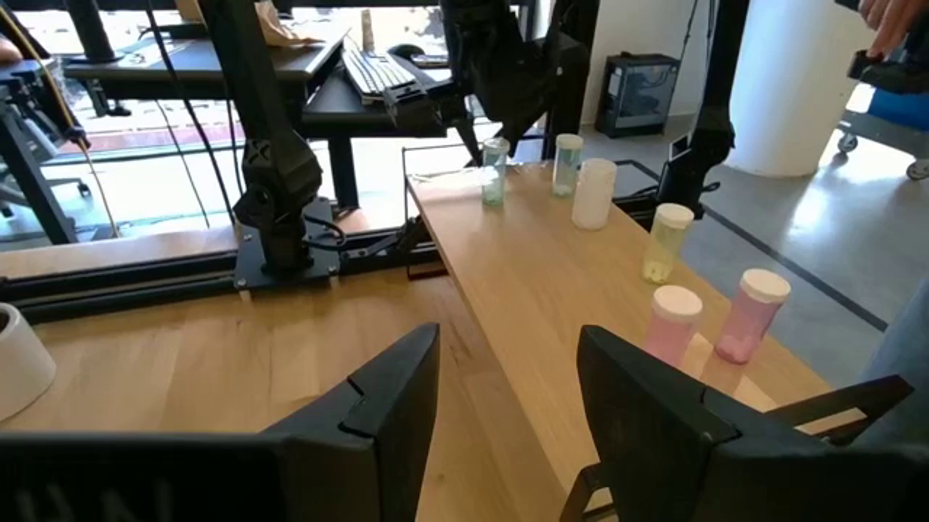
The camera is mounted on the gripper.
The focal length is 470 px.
How would the fingertips need to move, in inches along the camera axes x right, y down, z forward, to reach the pale yellow bottle? Give x, y, z.
(5.6, -2.2, 9.5)
